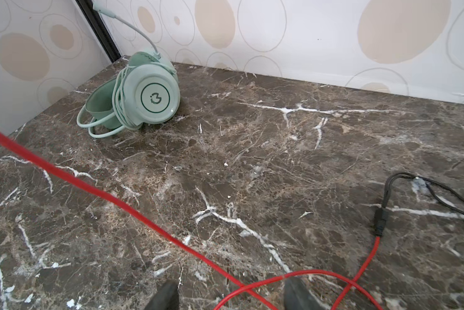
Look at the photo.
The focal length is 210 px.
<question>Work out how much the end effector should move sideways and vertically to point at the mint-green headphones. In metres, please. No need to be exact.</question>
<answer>left 0.16 m, up 0.02 m</answer>
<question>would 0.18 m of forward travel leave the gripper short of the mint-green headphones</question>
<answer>yes</answer>
